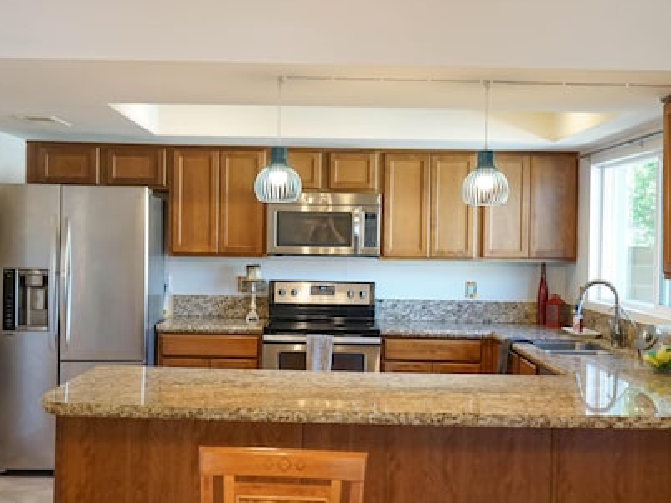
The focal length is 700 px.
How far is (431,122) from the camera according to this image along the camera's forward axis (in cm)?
457

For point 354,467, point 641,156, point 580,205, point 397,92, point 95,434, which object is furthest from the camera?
point 580,205

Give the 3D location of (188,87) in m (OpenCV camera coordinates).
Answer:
(-0.60, -0.68, 2.88)

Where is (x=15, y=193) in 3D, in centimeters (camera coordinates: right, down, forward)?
(-190, -35, 417)

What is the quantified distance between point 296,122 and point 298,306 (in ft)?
4.15

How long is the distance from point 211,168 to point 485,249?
6.23 feet

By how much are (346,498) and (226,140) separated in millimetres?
2834

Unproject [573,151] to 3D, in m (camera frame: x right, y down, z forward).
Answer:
(1.57, -0.66, 4.63)

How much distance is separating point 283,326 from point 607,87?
2602 mm

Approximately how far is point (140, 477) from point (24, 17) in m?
1.63

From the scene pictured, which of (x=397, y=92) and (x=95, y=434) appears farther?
(x=397, y=92)

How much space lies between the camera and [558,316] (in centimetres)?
477

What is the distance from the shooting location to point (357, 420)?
2.14 metres

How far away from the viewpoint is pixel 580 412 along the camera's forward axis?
2193mm

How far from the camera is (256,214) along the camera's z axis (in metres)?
4.65

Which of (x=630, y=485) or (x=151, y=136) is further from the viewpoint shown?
(x=151, y=136)

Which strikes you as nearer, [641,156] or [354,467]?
[354,467]

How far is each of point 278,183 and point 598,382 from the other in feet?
4.96

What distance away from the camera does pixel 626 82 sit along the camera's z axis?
2657mm

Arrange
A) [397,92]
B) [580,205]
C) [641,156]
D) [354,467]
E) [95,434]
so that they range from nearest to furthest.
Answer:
[354,467] → [95,434] → [397,92] → [641,156] → [580,205]

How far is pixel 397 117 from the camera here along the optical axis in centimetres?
460

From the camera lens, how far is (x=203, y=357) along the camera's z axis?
173 inches

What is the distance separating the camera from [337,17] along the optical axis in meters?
2.46
